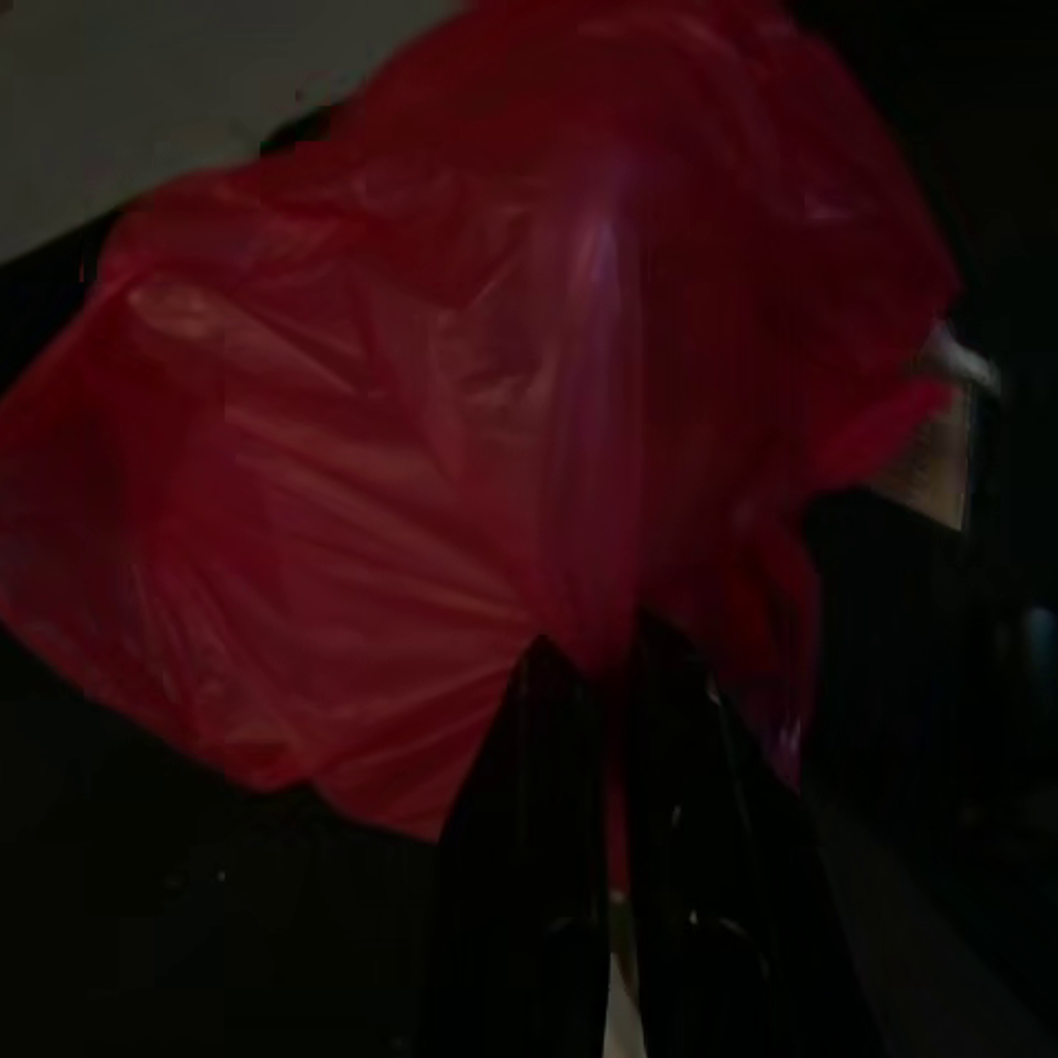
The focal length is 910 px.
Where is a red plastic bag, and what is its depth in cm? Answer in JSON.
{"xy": [422, 391], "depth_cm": 11.1}
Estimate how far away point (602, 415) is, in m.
0.098
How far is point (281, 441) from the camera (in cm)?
12.7
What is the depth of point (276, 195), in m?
0.132
